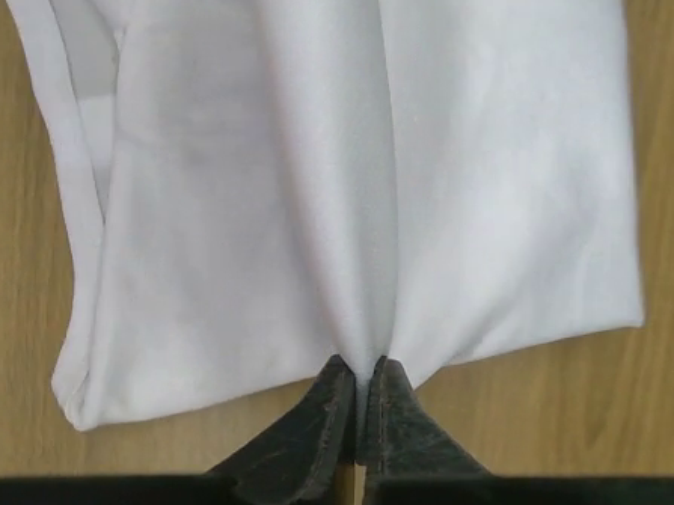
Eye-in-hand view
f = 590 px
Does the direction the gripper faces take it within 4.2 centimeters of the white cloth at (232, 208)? No.
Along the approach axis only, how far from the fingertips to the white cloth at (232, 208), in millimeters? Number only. 79
